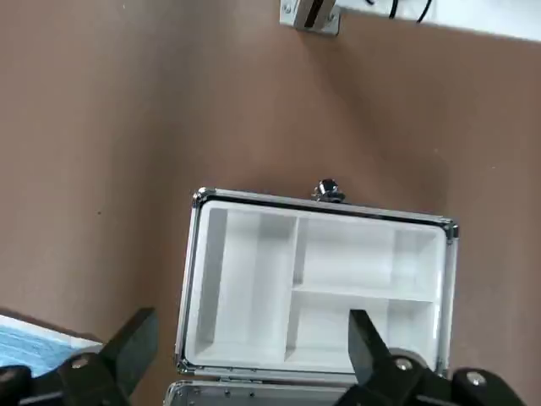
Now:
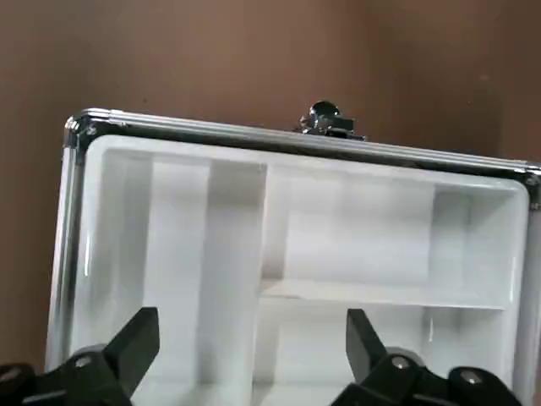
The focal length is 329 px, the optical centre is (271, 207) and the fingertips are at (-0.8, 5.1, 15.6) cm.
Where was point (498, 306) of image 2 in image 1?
[430, 300]
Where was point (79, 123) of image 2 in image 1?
[200, 195]
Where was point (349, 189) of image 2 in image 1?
[343, 230]
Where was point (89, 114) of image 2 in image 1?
[205, 190]
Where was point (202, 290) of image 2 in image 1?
[254, 288]
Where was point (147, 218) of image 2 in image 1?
[224, 242]
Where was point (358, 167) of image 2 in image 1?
[348, 218]
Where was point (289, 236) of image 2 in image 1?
[306, 256]
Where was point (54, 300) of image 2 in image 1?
[183, 298]
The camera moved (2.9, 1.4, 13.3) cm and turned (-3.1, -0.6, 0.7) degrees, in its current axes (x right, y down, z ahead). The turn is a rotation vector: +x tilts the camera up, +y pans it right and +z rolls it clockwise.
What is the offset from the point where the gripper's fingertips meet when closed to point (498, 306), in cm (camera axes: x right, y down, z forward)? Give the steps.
Same point in image 1: (430, 300)
Lens distortion: small
Corrected for the turn = (430, 300) rotated by (3.1, 0.6, -0.7) degrees = (433, 280)
Shift in x = 433 - 498 = -65 px
Pixels from centre = 433 - 271 = 162 px
Depth = (focal length · move right - pixels from centre · move ahead) / shift = (329 · 2.9 - 162 · 13.3) / (-65) = (954.1 - 2154.6) / (-65) = -1200.5 / (-65) = 18.5 cm
Right of the camera = (x - centre x) · depth / focal length = (498 - 271) · 18.5 / 329 = 12.8 cm
Down from the camera = (y - centre y) · depth / focal length = (306 - 207) · 18.5 / 329 = 5.6 cm
Offset = (right, down, depth) - fingertips = (12.8, 5.6, 18.5) - (-0.8, 5.1, 15.6) = (13.6, 0.5, 2.9) cm
Between the fingers? no
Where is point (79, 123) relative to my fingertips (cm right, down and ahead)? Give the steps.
Same point in image 1: (200, 195)
Lens distortion: small
Corrected for the turn = (200, 195) rotated by (3.1, 0.6, -0.7) degrees = (203, 178)
Shift in x = 203 - 79 = 124 px
Pixels from centre = 203 - 271 = -68 px
Depth = (focal length · move right - pixels from centre · move ahead) / shift = (329 · 2.9 - (-68) · 13.3) / 124 = (954.1 - (-904.4)) / 124 = 1858.5 / 124 = 15.0 cm
Right of the camera ≈ -8.9 cm
Down from the camera ≈ -3.9 cm
Offset = (right, down, depth) - fingertips = (-8.9, -3.9, 15.0) - (-0.8, 5.1, 15.6) = (-8.1, -9.0, -0.6) cm
Between the fingers? no
